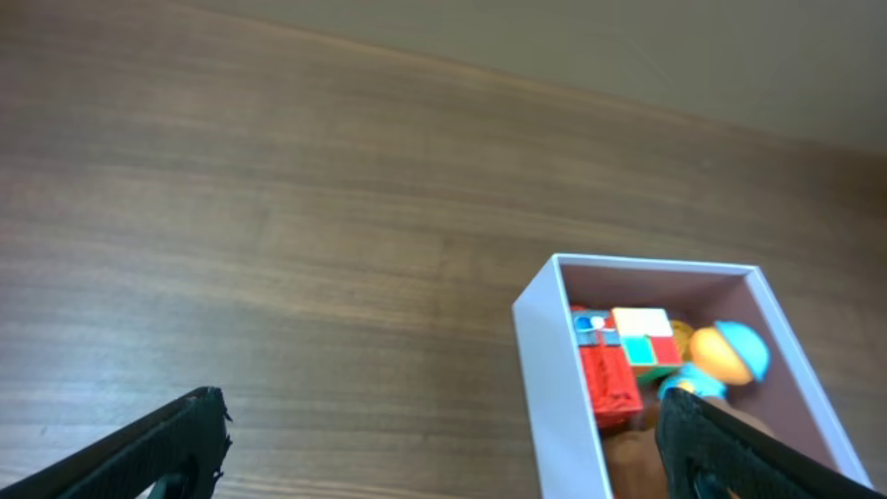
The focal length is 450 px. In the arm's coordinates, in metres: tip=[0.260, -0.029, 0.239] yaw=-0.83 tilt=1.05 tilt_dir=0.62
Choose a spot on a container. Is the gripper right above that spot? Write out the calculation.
Container: pixel (710, 291)
Going straight down, the gripper lands: below the image
Offset right in the image ≈ 0.287 m
Offset up in the image ≈ 0.170 m
Image right, in the arm's axes = (cos(yaw), sin(yaw)) = (cos(-0.83), sin(-0.83)) = (0.675, -0.738)
Image up, in the arm's axes = (-sin(yaw), cos(yaw)) = (0.738, 0.675)
Move = offset right × image right + offset up × image up = 0.287 × (0.675, -0.738) + 0.170 × (0.738, 0.675) = (0.319, -0.097) m
New position = tip + move = (0.260, -0.029) + (0.319, -0.097) = (0.579, -0.126) m
Length of the move = √(0.319² + (-0.097)²) = 0.333 m
Lined up (within 0.02 m)? 0.333 ≥ 0.02, so no
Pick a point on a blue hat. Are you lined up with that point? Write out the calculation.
Blue hat: pixel (750, 347)
Going straight down, the gripper lands: below the image
Offset right in the image ≈ 0.278 m
Offset up in the image ≈ 0.106 m
Image right, in the arm's axes = (cos(yaw), sin(yaw)) = (cos(-0.83), sin(-0.83)) = (0.675, -0.738)
Image up, in the arm's axes = (-sin(yaw), cos(yaw)) = (0.738, 0.675)
Move = offset right × image right + offset up × image up = 0.278 × (0.675, -0.738) + 0.106 × (0.738, 0.675) = (0.266, -0.134) m
New position = tip + move = (0.260, -0.029) + (0.266, -0.134) = (0.526, -0.163) m
Length of the move = √(0.266² + (-0.134)²) = 0.298 m
Lined up (within 0.02 m)? 0.298 ≥ 0.02, so no
